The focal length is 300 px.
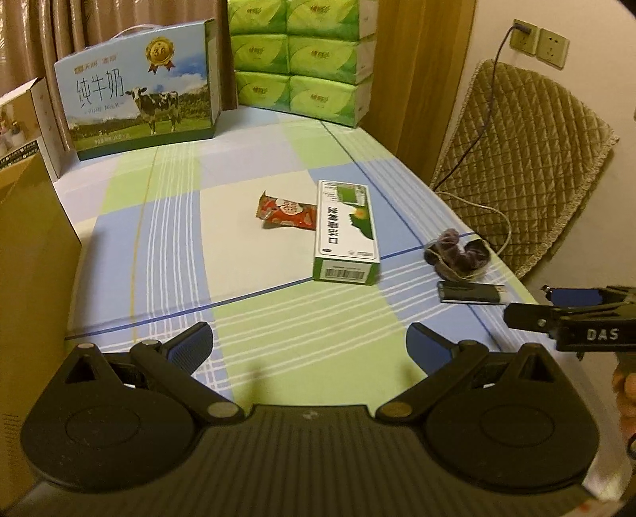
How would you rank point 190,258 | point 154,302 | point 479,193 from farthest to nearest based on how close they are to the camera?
point 479,193, point 190,258, point 154,302

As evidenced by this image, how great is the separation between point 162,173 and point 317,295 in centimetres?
29.1

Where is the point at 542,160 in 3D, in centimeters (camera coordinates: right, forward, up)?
(53.9, 50.5, 21.4)

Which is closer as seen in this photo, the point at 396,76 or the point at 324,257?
the point at 324,257

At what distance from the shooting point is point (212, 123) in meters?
0.448

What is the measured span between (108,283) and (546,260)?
0.933 metres

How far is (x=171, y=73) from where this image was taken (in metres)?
0.355

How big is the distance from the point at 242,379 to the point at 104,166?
16.78 inches

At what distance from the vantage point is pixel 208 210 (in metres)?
0.328

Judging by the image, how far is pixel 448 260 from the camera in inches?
10.42

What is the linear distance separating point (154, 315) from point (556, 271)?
2.913 ft

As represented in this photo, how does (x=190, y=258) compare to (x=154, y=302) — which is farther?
(x=190, y=258)

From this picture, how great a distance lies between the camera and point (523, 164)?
558 mm

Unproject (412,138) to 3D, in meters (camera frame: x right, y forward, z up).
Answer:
(0.308, 0.809, 0.345)

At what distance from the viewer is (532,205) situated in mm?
559

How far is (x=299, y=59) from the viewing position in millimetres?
447

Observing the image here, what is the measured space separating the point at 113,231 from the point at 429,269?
1.173 feet

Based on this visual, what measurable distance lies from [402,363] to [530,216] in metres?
0.604

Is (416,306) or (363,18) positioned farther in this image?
(363,18)

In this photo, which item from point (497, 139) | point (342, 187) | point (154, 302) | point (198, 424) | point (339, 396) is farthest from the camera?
point (497, 139)

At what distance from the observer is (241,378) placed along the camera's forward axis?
201 mm

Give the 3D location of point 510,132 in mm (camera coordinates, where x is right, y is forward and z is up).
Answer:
(498, 567, 299)

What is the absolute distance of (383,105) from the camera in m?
0.682
